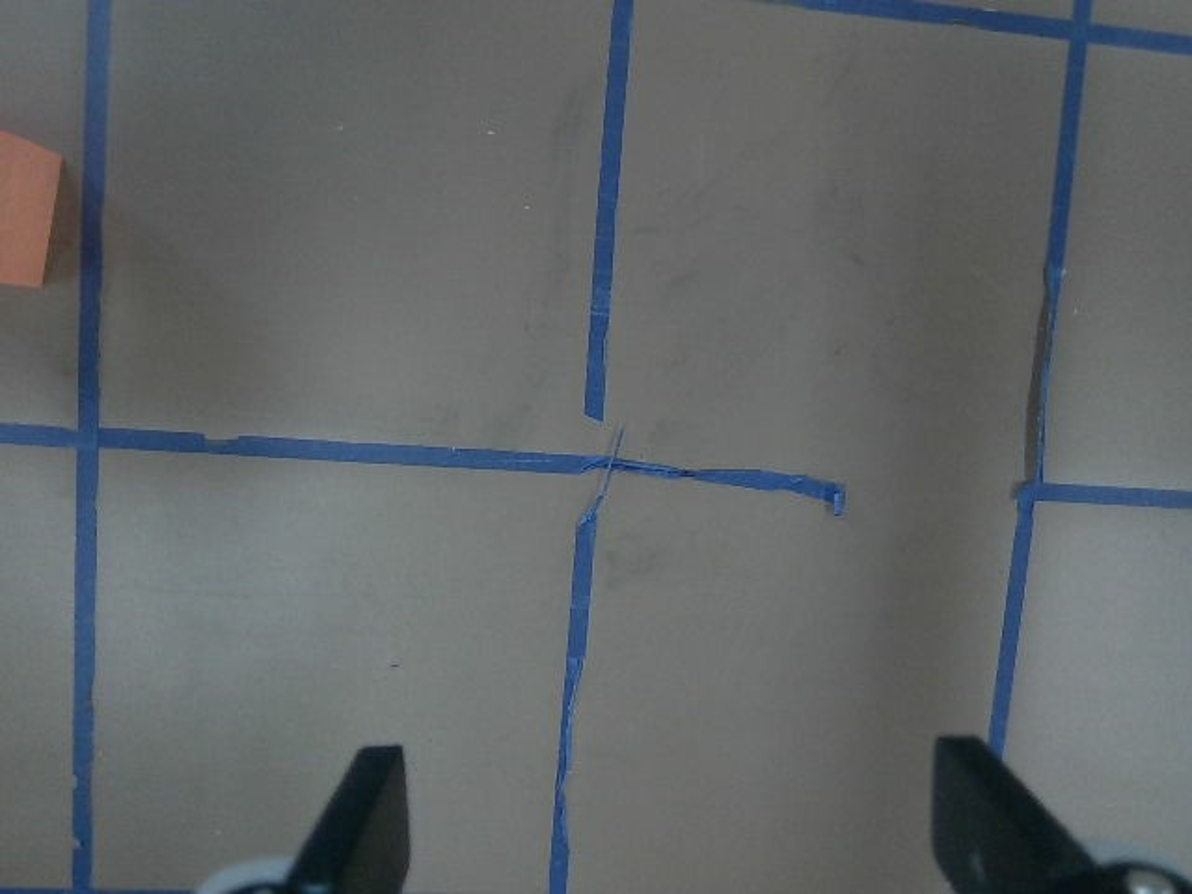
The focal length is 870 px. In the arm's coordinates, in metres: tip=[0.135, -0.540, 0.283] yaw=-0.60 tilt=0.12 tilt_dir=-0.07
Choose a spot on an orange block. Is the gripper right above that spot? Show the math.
Orange block: pixel (30, 168)
Spot straight below the gripper: (570, 540)
Offset right in the picture ~ -0.238 m
Offset up in the picture ~ 0.179 m
Picture right, in the arm's axes = (cos(yaw), sin(yaw)) = (cos(-0.60), sin(-0.60)) = (0.825, -0.565)
Picture up, in the arm's axes = (-sin(yaw), cos(yaw)) = (0.565, 0.825)
Move = offset right * picture right + offset up * picture up = -0.238 * (0.825, -0.565) + 0.179 * (0.565, 0.825) = (-0.095, 0.282) m
New position = tip + move = (0.135, -0.540) + (-0.095, 0.282) = (0.040, -0.258) m
Distance to move = sqrt((-0.095)**2 + 0.282**2) = 0.298 m
Lined up (within 0.02 m)? 0.298 >= 0.02, so no
